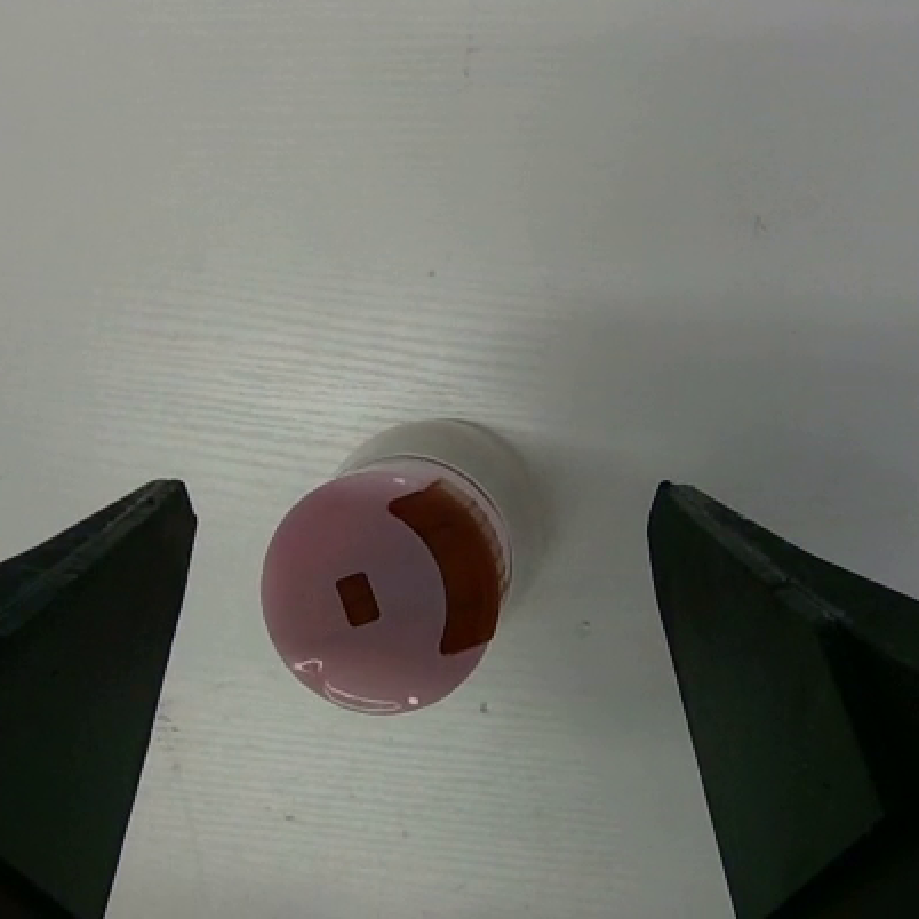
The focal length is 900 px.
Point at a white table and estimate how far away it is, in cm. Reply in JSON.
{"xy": [835, 168], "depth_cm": 26.8}
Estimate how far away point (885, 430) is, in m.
0.263
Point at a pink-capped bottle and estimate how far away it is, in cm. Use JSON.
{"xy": [382, 590], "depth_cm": 17.3}
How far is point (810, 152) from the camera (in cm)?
26.9
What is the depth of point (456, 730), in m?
0.276
